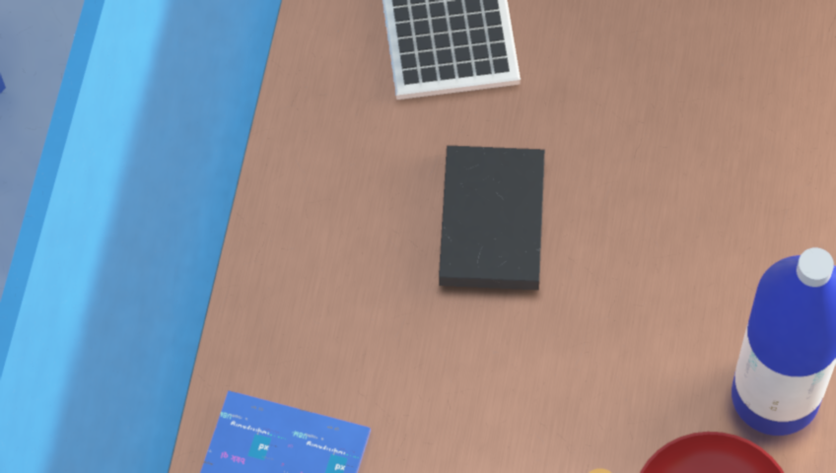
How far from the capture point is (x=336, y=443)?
92.39 inches

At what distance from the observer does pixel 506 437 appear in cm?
235.6

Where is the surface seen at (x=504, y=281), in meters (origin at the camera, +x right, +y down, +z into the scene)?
(0.086, 0.045, 2.405)

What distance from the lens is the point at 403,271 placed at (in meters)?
2.433

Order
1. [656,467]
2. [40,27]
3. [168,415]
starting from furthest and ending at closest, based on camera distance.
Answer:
[40,27]
[168,415]
[656,467]

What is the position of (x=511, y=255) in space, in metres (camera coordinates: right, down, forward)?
(0.093, 0.019, 2.413)

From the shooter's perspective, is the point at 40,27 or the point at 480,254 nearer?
the point at 480,254

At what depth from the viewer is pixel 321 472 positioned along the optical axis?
233.5 cm

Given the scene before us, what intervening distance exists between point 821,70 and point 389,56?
1.485ft

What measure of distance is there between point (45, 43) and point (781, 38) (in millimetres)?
1227

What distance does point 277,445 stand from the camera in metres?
2.347

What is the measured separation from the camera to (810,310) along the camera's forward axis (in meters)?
2.115

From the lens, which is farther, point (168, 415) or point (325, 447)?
point (168, 415)

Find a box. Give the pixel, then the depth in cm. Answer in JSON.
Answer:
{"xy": [492, 218], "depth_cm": 243.1}

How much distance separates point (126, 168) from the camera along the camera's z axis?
258.1 cm

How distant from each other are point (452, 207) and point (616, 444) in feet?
0.967

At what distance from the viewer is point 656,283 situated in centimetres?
242.1

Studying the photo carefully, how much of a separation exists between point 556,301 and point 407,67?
0.300m
